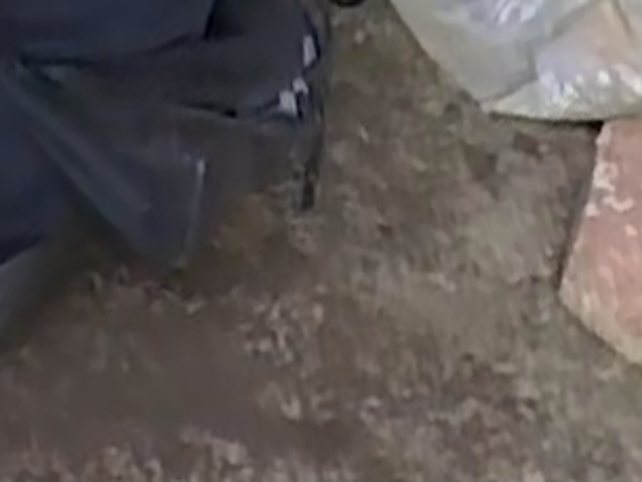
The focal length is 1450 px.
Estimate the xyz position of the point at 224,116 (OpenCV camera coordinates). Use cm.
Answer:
(-4.7, -6.0, 69.3)

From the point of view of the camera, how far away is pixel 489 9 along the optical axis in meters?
1.085

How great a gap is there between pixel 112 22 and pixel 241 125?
11.7 cm

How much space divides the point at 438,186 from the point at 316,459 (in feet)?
0.856

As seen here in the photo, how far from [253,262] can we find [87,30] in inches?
10.99

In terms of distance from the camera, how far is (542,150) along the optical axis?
99.0cm

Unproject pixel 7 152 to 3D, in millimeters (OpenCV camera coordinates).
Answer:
(-141, -40, 640)

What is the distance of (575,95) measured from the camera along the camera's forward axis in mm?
983

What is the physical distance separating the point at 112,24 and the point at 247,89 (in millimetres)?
111

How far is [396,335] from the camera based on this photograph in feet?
2.722

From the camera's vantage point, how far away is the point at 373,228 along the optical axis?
897 mm

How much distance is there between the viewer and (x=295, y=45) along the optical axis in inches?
28.64

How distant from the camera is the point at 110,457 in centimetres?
72.1

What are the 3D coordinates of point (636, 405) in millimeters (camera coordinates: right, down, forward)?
(170, 89, 811)

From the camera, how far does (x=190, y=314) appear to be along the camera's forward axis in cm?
81.4

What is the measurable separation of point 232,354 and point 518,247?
0.217 meters

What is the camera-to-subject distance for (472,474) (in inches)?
29.95

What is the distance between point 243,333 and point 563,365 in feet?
0.593
